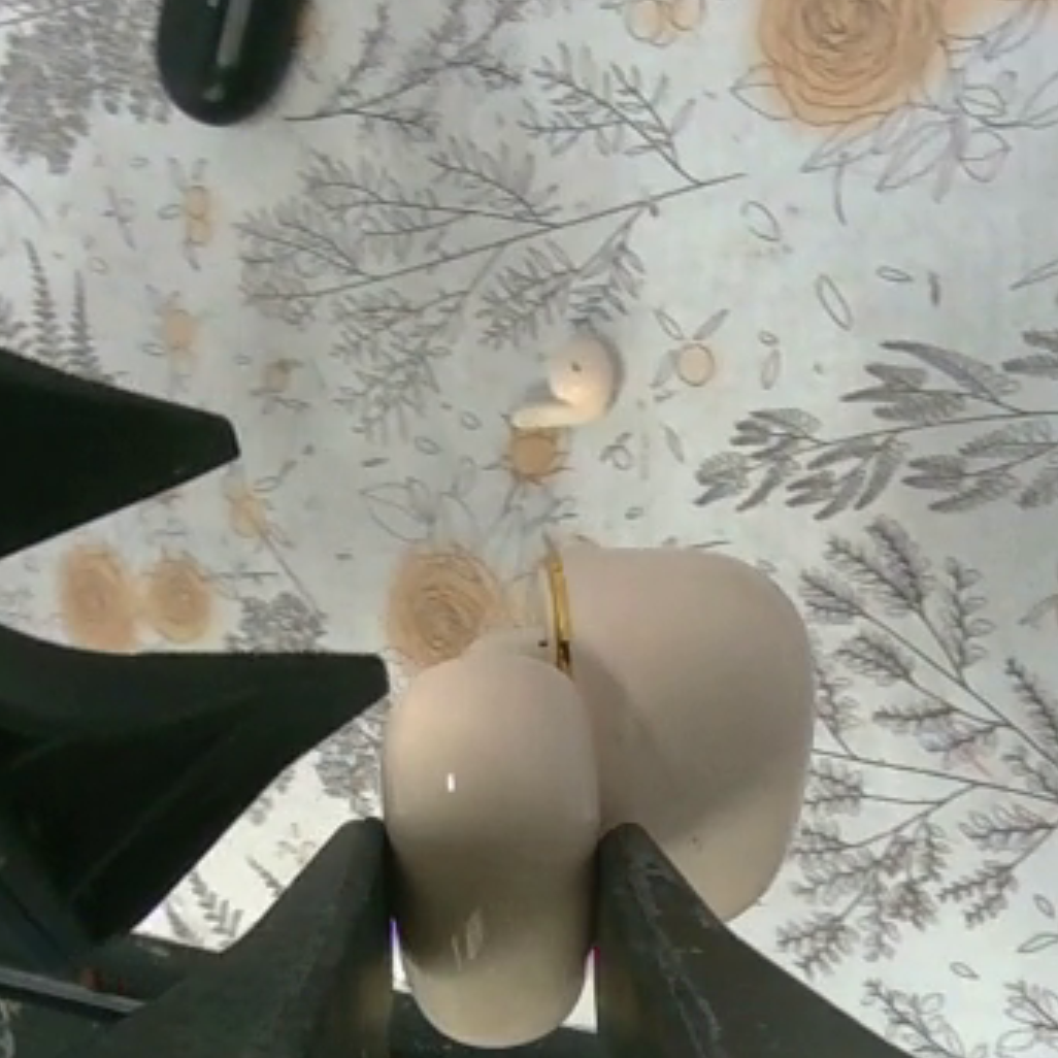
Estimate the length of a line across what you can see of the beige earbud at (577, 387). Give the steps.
Real size ≈ 2.4 cm
Edge pixels: (549, 428), (608, 345)
Size in the image = √((608 − 549)² + (428 − 345)²) = 102 px
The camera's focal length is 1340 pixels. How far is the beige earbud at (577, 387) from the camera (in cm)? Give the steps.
Depth = focal length × real size ÷ size in the image = 1340 × 2.4 ÷ 102 = 31.5 cm
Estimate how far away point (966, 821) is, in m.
0.28
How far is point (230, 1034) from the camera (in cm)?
8.6
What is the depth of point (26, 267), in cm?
43.7
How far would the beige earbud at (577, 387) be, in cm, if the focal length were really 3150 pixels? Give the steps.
Depth = focal length × real size ÷ size in the image = 3150 × 2.4 ÷ 102 = 74.1 cm
